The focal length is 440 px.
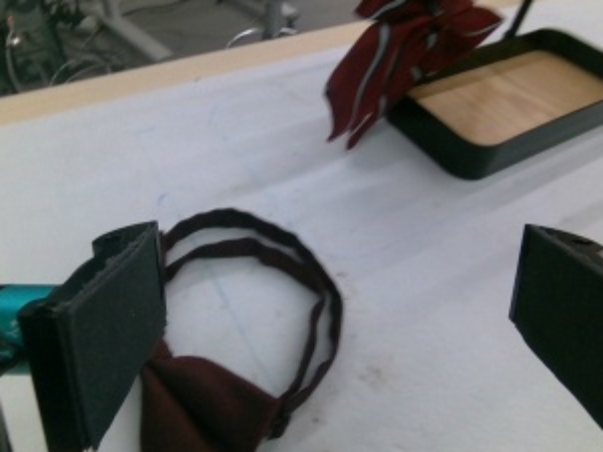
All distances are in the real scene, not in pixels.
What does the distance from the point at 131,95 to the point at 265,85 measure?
103 millimetres

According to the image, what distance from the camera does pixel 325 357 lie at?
0.200 meters

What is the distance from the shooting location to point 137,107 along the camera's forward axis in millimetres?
313

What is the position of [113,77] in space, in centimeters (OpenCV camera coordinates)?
(-16.5, -13.1, 37.4)

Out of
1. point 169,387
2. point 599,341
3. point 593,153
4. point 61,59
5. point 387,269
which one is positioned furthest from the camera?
point 61,59

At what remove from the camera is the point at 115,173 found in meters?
0.268

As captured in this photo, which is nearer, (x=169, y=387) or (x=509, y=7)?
(x=169, y=387)

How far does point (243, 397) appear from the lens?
0.163 meters

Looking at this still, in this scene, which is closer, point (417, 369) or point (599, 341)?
point (599, 341)

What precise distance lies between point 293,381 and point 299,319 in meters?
0.031

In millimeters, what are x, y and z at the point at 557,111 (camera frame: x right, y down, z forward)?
(197, -89, 335)

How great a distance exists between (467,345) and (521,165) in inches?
6.07

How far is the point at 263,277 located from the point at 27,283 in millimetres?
119

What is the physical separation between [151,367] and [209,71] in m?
0.290

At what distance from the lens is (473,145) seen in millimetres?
266

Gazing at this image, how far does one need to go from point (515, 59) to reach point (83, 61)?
4.976ft

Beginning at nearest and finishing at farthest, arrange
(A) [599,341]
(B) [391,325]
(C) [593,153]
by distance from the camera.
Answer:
1. (A) [599,341]
2. (B) [391,325]
3. (C) [593,153]

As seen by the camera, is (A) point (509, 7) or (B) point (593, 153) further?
(A) point (509, 7)

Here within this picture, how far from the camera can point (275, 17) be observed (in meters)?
1.278

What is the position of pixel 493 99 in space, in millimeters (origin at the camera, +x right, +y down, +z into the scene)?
(150, -99, 339)

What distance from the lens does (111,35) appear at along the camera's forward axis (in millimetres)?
1613

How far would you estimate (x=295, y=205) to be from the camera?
26.2 cm

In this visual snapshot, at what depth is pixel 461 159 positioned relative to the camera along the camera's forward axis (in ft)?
0.910
